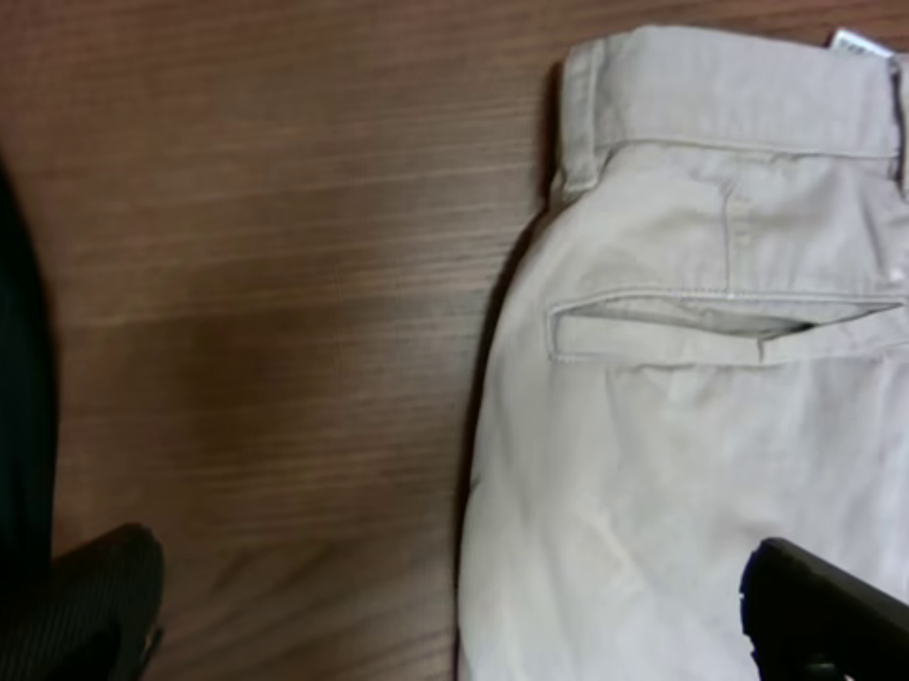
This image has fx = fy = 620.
If the back pocket at (663, 330) were moved farther out on its current side of the gripper, which way would it go in the image, left or right?
right
Coming at the back pocket at (663, 330) from the side opposite the gripper: is that from the right or left in the image?
right
